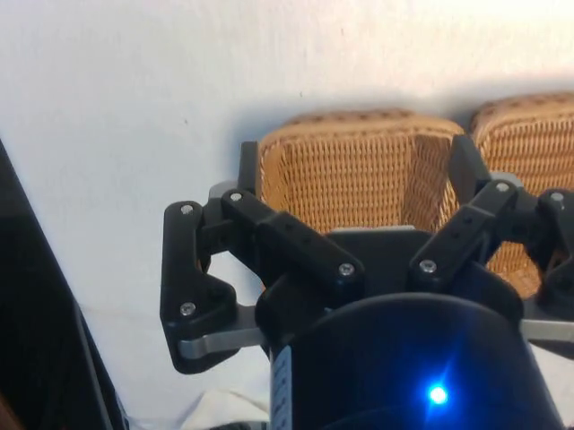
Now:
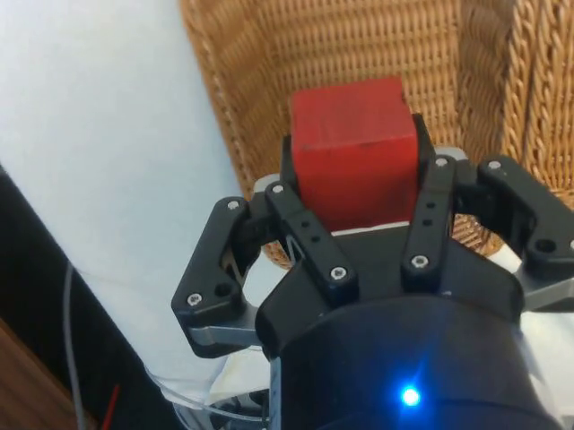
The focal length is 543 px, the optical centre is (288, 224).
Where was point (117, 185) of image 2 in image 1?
[147, 270]
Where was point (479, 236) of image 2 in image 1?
hidden
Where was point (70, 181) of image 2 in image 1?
[110, 266]
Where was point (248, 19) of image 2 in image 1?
[281, 177]
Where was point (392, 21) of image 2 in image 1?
[368, 181]
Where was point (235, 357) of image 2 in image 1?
[208, 397]
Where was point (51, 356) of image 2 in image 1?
[12, 404]
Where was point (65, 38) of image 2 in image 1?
[142, 176]
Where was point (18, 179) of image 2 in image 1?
[65, 265]
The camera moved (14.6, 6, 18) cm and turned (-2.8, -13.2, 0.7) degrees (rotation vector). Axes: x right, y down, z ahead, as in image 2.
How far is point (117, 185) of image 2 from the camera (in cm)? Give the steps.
Match in image 1: (147, 270)
Lens distortion: small
Without the rotation = (147, 270) rotated by (2.8, 13.2, -0.7) degrees = (276, 243)
Disparity in x = 276 - 117 = 159 px
Pixels from centre = 276 - 288 = -12 px
Depth = (focal length · move right - pixels from centre · move ahead) / disparity = (543 · 14.6 - (-12) · 18) / 159 = (7927.8 - (-216)) / 159 = 8143.8 / 159 = 51.2 cm
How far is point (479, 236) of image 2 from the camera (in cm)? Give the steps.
Match in image 1: hidden, so can't triangulate
Estimated depth ≈ 43.8 cm
